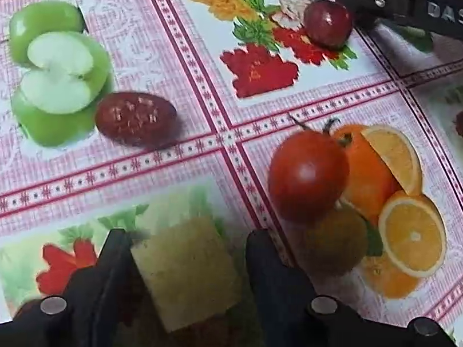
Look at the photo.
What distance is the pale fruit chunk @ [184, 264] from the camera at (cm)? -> Roughly 10.2 centimetres.
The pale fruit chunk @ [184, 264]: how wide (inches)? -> 1.1 inches
